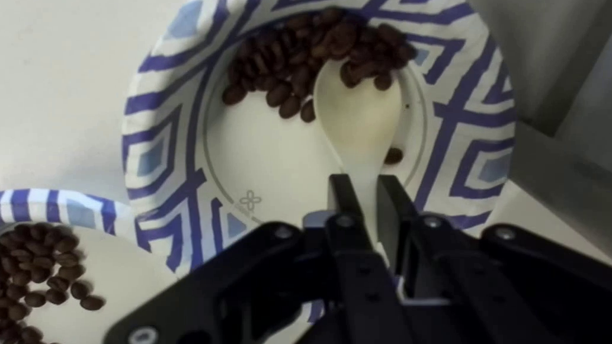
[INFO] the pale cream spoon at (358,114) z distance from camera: 180 millimeters
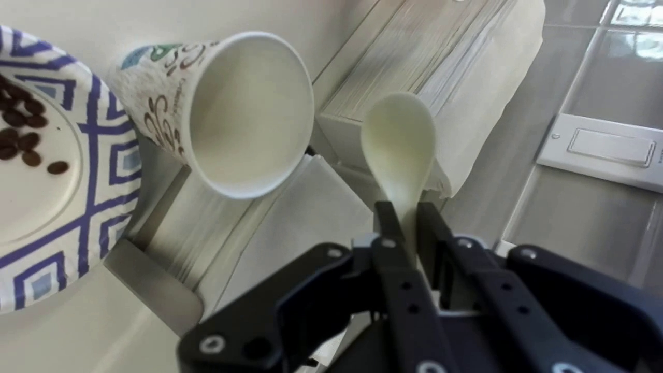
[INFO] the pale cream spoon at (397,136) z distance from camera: 190 millimeters
